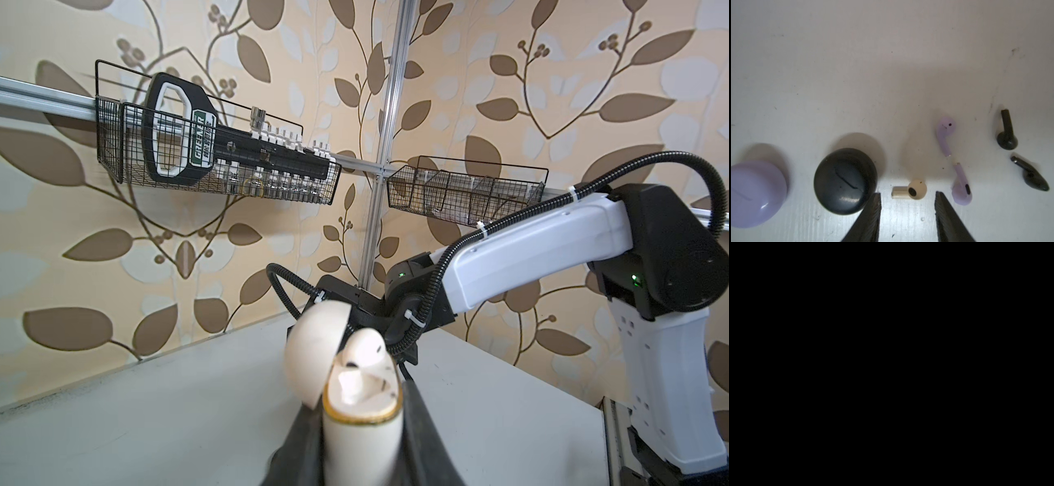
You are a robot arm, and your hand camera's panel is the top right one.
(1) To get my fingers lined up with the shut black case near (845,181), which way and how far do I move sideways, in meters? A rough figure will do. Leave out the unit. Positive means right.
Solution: -0.05
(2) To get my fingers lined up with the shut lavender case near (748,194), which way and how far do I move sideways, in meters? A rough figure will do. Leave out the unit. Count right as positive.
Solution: -0.12
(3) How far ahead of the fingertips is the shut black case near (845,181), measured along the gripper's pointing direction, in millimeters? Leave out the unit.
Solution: 15
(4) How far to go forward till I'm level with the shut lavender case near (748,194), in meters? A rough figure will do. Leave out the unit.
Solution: 0.01
